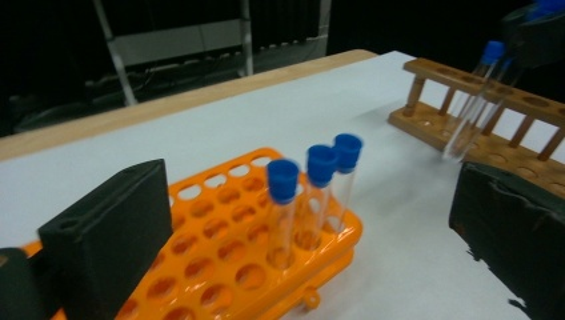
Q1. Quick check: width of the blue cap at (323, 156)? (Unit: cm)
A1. 1.4 centimeters.

